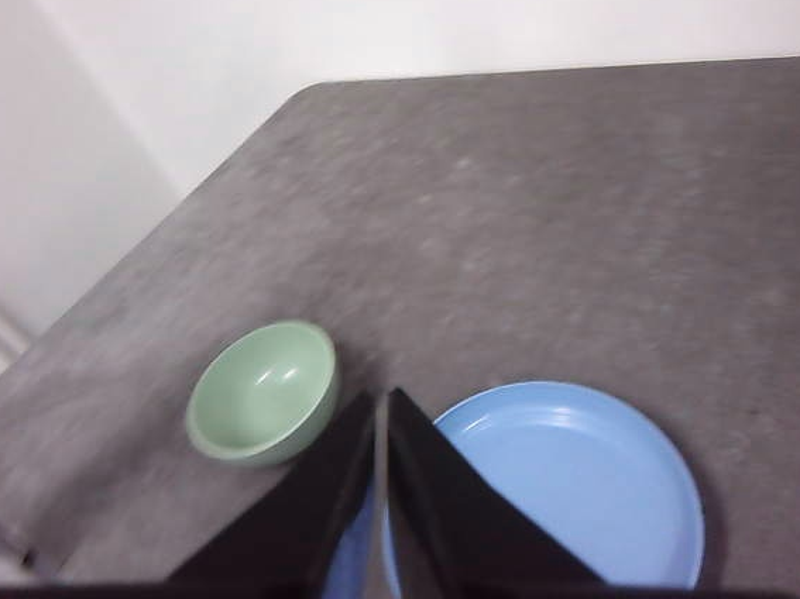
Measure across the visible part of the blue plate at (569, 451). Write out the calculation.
Physical size ≈ 17.1 cm
Edge pixels: (492, 389), (701, 560)
Size in the image = √((701 - 492)² + (560 - 389)²) = 270 px
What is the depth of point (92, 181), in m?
1.30
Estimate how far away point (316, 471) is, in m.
0.09
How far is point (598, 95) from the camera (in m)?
0.76
